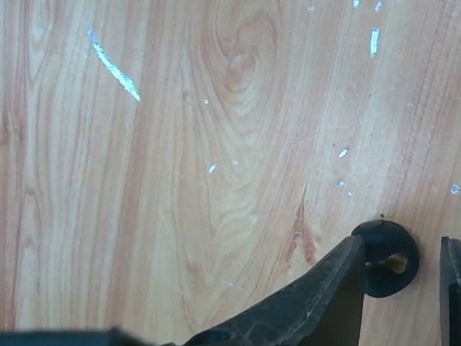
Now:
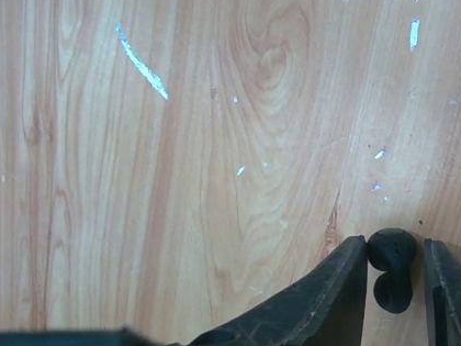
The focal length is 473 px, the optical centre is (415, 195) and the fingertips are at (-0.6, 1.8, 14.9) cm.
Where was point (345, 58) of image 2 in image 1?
[310, 64]
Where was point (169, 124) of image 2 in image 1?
[141, 125]
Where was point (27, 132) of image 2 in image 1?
out of view
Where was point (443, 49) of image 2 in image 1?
[401, 56]
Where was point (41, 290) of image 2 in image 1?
[9, 289]
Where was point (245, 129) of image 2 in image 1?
[216, 129]
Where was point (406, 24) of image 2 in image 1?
[367, 33]
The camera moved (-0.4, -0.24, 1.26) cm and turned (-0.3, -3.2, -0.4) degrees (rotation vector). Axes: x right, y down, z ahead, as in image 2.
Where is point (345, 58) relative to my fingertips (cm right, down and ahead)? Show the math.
In image 1: (310, 64)
Lens distortion: small
With the camera's turn undone = (310, 64) rotated by (0.3, 3.2, 0.4) degrees = (338, 62)
Shift in x = 338 - 345 = -7 px, too small to triangulate
Depth ≈ 14.7 cm
Right of the camera = (x - centre x) × depth / focal length = (345 - 415) × 14.7 / 473 = -2.2 cm
Down from the camera = (y - centre y) × depth / focal length = (58 - 195) × 14.7 / 473 = -4.3 cm
From the fingertips = (right, down, depth) - fingertips = (-2.2, -4.3, 14.7) - (-0.6, 1.8, 14.9) = (-1.6, -6.1, -0.2) cm
Between the fingers? no
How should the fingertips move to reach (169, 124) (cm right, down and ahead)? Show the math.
In image 1: (141, 125)
Lens distortion: small
With the camera's turn undone = (141, 125) rotated by (0.3, 3.2, 0.4) degrees = (175, 123)
Shift in x = 175 - 169 = 6 px, too small to triangulate
Depth ≈ 17.5 cm
Right of the camera = (x - centre x) × depth / focal length = (169 - 415) × 17.5 / 473 = -9.1 cm
Down from the camera = (y - centre y) × depth / focal length = (124 - 195) × 17.5 / 473 = -2.6 cm
From the fingertips = (right, down, depth) - fingertips = (-9.1, -2.6, 17.5) - (-0.6, 1.8, 14.9) = (-8.5, -4.4, 2.6) cm
Between the fingers? no
